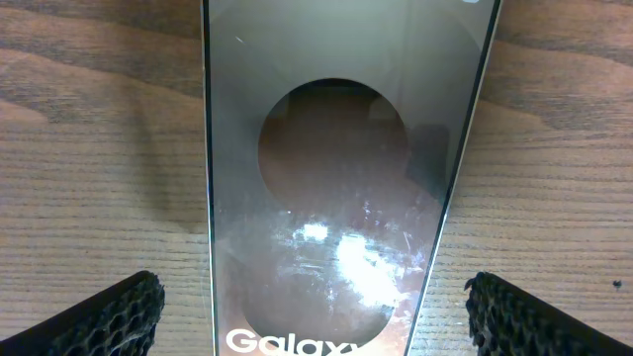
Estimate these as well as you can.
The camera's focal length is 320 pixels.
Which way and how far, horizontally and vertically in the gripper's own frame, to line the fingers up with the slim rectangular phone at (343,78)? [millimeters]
8 right; 58 up
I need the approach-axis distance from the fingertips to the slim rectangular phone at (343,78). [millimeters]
20
